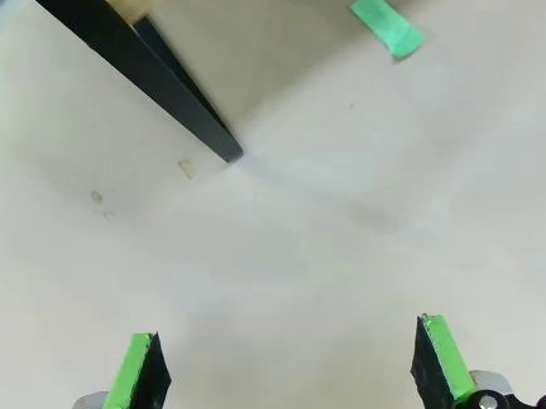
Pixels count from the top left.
Prompt: Camera-to-point at (367, 177) range, in centimetres? Roughly is fine. Just the number.
Response: 24

Prompt: please estimate depth for the point at (444, 192)
[centimetres] Roughly is fine. Just the number.
Response: 24

Prompt: How far into the scene is the point at (297, 115), counting from the camera, in centimetres? Roughly is fine. Just the number.
Response: 25

Prompt: For this image, determine the depth of the point at (398, 143). [centimetres] Roughly is fine. Just the number.
Response: 24

Prompt: What depth does the camera see the point at (108, 364) at, in centimetres? Roughly is fine. Just the number.
Response: 25

Prompt: Tell me if the point at (493, 178) is beyond 47 centimetres from the camera. True or false?
Response: false

Prompt: Depth to the point at (65, 224), please. [centimetres] Roughly is fine. Just the number.
Response: 26

